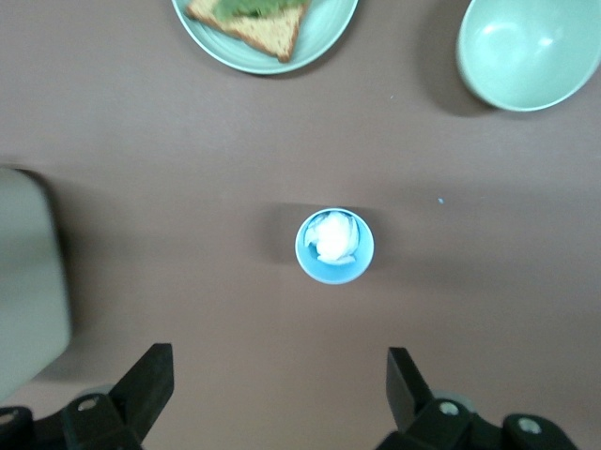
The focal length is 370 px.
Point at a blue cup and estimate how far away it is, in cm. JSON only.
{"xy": [329, 274], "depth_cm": 38.5}
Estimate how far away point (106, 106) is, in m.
0.42
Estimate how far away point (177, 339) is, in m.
0.48
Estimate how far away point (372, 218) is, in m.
0.44
